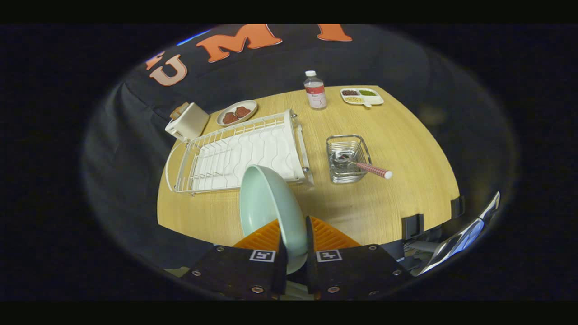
Along the viewing direction, how far away is the bottle near 314,90 in meters?
Answer: 0.392m
Range to the wooden worktop near 397,149 in meters?
Answer: 0.359m
How much extra distance from the camera does the surface at 226,142 have compared with the surface at 249,243 in meters?
Answer: 0.407m
